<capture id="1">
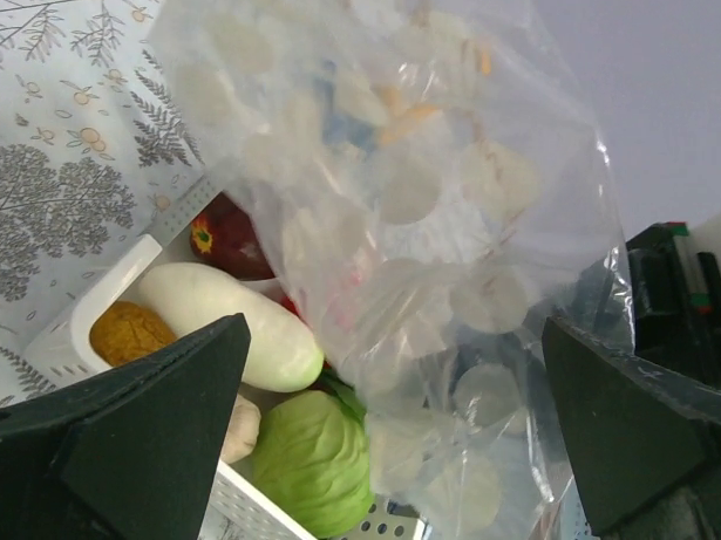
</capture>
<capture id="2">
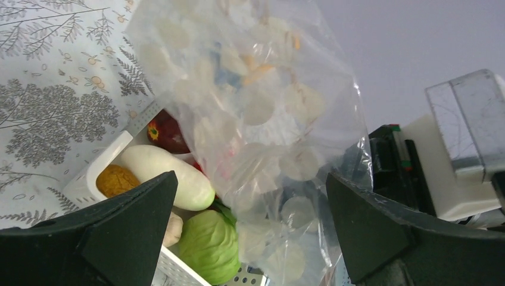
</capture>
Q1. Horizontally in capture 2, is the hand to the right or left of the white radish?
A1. right

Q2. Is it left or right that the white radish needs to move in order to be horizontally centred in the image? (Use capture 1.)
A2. right

